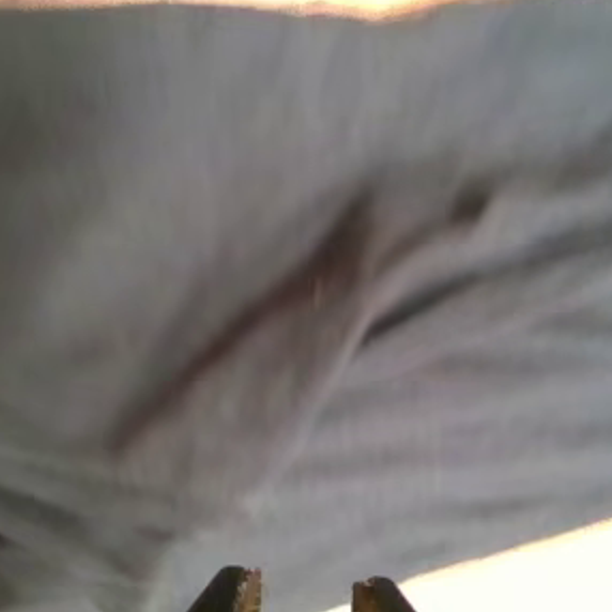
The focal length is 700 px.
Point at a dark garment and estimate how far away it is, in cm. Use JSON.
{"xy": [140, 294], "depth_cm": 16.2}
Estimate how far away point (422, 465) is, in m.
0.209
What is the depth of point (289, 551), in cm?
20.2
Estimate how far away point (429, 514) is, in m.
0.217
